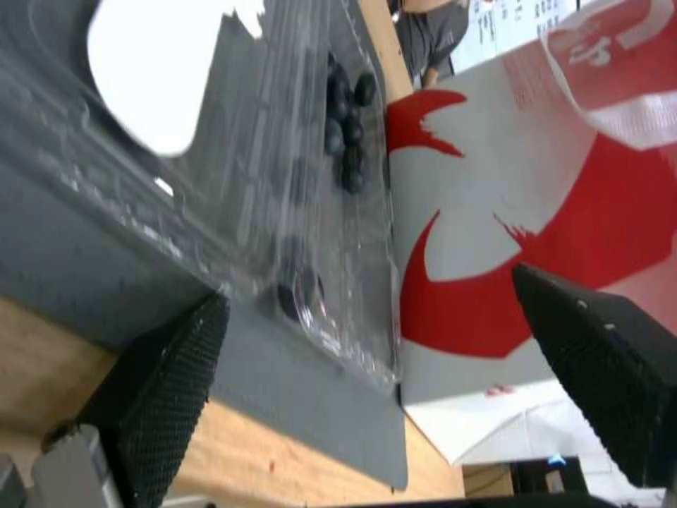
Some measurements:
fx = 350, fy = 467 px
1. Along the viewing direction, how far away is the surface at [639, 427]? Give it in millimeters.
71 mm
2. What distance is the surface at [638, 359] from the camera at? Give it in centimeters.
7.2 cm
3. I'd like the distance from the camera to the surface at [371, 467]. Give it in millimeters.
201 mm
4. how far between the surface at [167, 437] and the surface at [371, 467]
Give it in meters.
0.150 m
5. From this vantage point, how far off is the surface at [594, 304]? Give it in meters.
0.086 m
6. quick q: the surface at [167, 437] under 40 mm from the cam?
No
